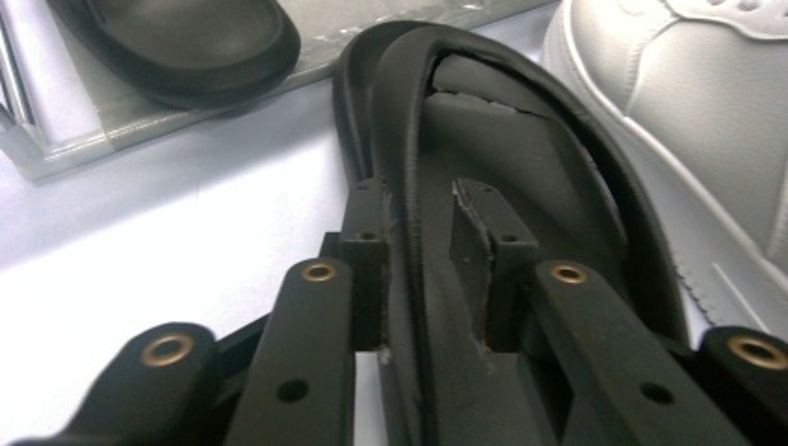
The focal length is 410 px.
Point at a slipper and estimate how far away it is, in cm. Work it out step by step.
Pixel: (207, 52)
Edges: (93, 53), (298, 53)
Apparent span = 298 - 93 = 205 px
True span ≈ 9.2 cm
Distance = focal length × true span / apparent span = 410 × 9.2 / 205 = 18.4 cm
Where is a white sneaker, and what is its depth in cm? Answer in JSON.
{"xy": [671, 64], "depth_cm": 17.4}
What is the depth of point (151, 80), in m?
0.174
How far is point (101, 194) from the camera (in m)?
0.175
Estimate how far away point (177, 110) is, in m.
0.196
